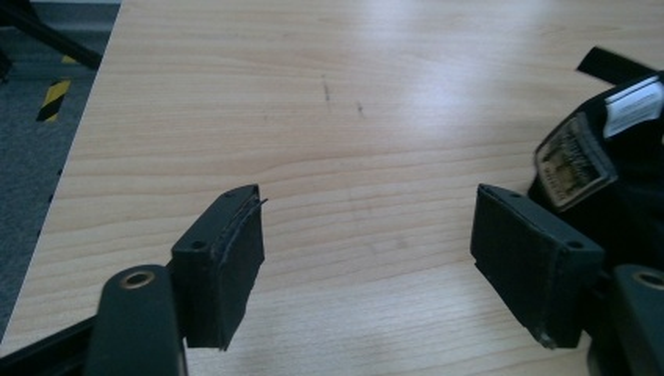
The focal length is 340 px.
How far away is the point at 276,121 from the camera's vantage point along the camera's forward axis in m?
0.214

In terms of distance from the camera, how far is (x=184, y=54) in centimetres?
24.3

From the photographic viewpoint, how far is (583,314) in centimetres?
6.9

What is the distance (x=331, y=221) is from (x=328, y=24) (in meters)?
0.196

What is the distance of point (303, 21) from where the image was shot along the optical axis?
28.9cm

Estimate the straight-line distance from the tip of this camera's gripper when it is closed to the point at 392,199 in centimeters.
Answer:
7.8

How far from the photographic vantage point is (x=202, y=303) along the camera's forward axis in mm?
69

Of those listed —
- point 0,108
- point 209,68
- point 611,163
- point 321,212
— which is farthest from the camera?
point 0,108

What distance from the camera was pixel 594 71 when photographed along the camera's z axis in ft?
0.698

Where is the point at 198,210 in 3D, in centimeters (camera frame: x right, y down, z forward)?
(-6.7, 1.1, 16.9)

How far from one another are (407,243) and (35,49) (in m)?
1.306

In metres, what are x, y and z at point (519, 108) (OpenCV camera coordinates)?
(0.139, -0.059, 0.252)

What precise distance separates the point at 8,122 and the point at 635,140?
116.2 centimetres

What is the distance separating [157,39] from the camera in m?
0.250

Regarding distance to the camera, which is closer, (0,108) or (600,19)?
(600,19)

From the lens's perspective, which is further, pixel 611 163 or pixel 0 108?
pixel 0 108

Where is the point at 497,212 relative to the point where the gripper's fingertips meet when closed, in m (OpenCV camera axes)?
(0.034, -0.001, -0.024)

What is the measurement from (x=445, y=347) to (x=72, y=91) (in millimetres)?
1125

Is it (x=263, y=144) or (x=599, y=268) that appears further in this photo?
(x=263, y=144)

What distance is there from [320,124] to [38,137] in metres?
0.928

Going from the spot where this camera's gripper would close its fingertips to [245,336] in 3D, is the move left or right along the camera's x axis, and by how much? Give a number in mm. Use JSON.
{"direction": "left", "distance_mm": 45}

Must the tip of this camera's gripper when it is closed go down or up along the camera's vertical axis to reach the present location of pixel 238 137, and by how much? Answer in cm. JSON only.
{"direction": "up", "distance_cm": 3.8}

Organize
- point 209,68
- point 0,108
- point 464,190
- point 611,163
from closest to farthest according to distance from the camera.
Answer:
point 611,163 < point 464,190 < point 209,68 < point 0,108

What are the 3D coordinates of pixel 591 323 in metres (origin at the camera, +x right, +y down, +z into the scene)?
(0.051, 0.027, 0.067)

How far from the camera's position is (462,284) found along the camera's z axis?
16.2cm

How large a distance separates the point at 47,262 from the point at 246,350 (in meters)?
0.095

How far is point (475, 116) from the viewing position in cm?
24.0
